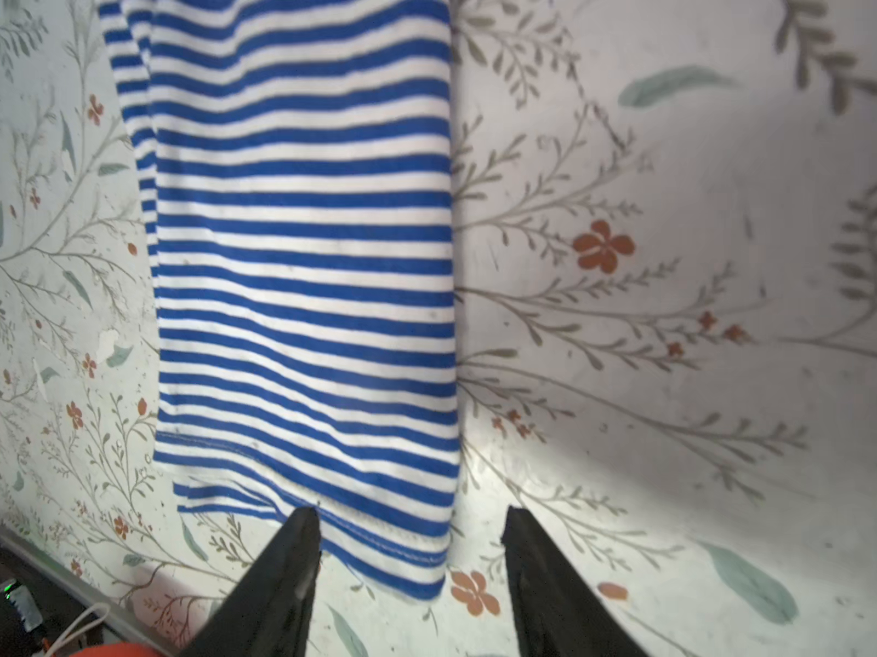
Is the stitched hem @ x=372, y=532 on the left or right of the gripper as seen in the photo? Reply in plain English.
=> Left, no doubt.
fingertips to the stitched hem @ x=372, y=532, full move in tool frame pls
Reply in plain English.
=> Move the gripper 0.6 inches left, 1.8 inches down and 1.2 inches forward.
